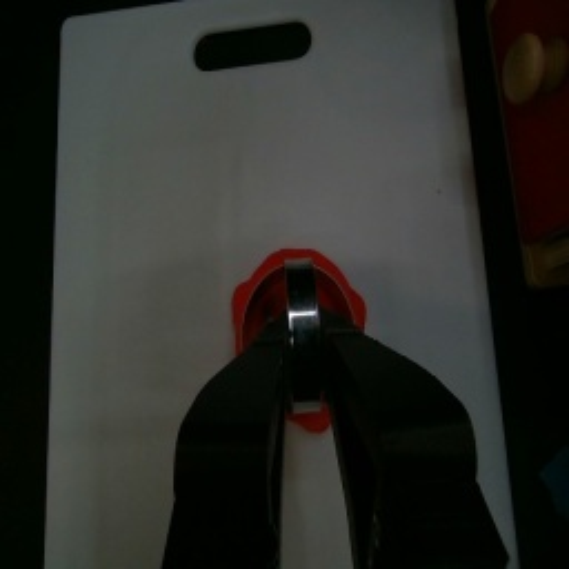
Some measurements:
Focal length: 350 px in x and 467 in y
<question>So how far away from us is the white board at (x=267, y=203) in this picture, in centimeters? Roughly is fine. Just the number.</question>
<answer>22</answer>
<question>Length of the straight line joining point (x=461, y=365) and point (x=65, y=323), in centimeters? Roughly is fine. Just the number.</question>
<answer>25</answer>
<question>Is it point (x=545, y=130) or point (x=65, y=323) that's closer to the camera?</question>
<answer>point (x=545, y=130)</answer>
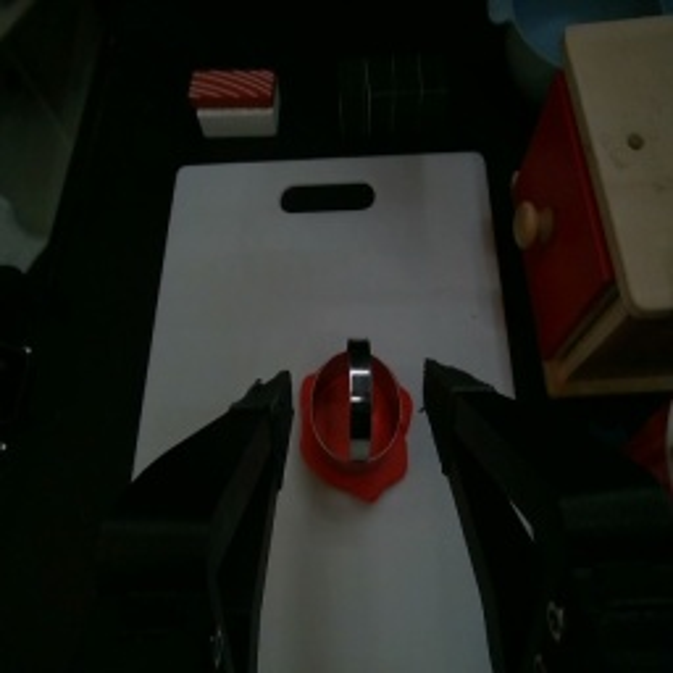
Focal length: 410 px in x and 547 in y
<question>So how far away from us is point (x=98, y=427) in this picture, in centimeters? Roughly is fine. Just the number.</question>
<answer>30</answer>
<question>Length of the straight line joining point (x=30, y=458) and the cutter at (x=356, y=403), in centimeters? Roughly is fine. Just the number.</question>
<answer>25</answer>
<question>Is it point (x=626, y=211) or point (x=653, y=350) that's closer to the camera?</question>
<answer>point (x=626, y=211)</answer>
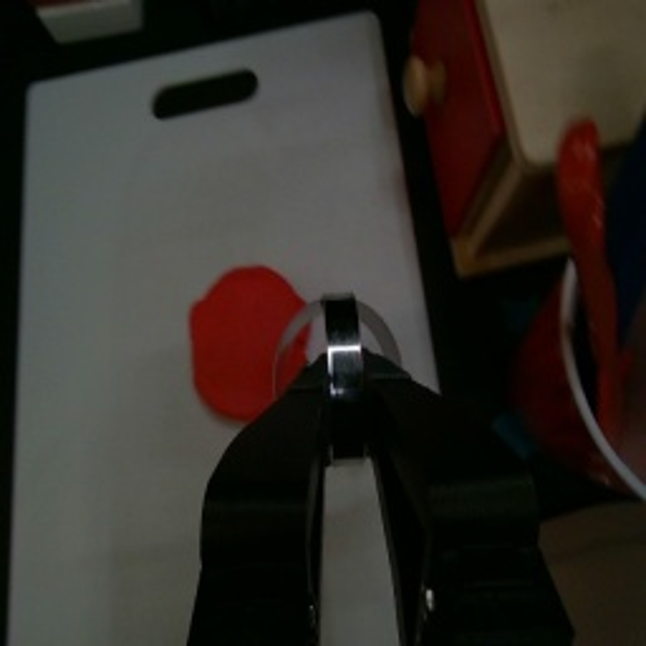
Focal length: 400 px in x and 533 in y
<question>So how far away from us is the dough at (x=248, y=341) in this picture, in centimeters? Roughly is fine. Just the number.</question>
<answer>24</answer>
<question>Length of the straight line joining point (x=122, y=230) and the dough at (x=248, y=341), in centimeters? Roughly is fine. Just the number.</question>
<answer>12</answer>
<question>Is it point (x=276, y=228) or point (x=606, y=145) that's closer to the camera?</question>
<answer>point (x=606, y=145)</answer>
